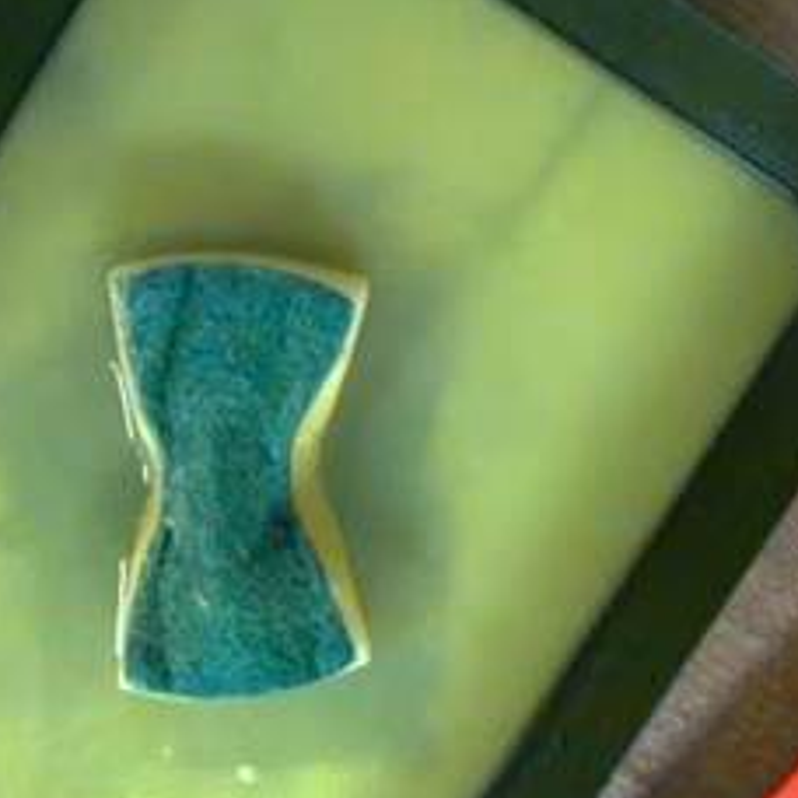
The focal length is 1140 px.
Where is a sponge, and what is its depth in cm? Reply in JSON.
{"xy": [236, 327], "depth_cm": 23.0}
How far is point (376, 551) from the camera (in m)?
0.265
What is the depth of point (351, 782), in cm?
27.0
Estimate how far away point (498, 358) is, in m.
0.262
